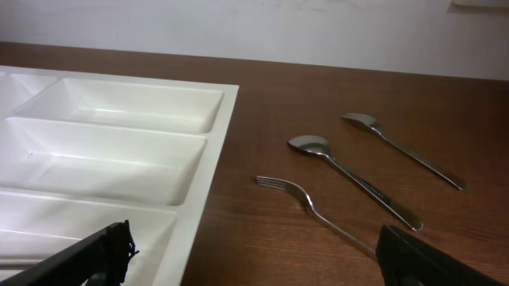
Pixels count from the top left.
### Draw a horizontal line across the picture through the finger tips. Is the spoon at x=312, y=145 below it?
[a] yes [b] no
b

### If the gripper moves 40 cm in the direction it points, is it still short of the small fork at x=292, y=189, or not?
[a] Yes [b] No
b

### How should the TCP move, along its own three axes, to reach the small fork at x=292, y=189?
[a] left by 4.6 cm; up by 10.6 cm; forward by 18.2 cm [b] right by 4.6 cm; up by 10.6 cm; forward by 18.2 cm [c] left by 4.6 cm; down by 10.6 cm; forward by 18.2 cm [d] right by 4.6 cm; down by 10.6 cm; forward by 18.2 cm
d

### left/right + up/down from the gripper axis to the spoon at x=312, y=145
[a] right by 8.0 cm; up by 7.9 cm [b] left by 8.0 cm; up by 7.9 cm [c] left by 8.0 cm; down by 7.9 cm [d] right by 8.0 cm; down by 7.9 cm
d

